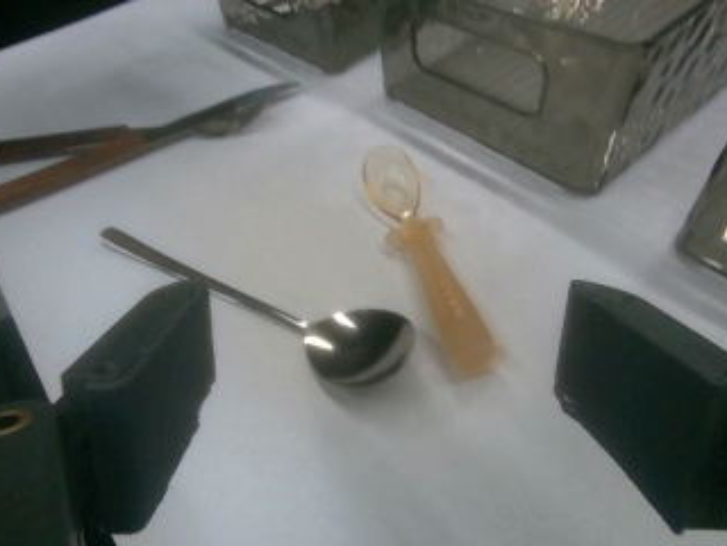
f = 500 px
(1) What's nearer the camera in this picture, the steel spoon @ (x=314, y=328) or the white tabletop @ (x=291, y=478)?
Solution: the white tabletop
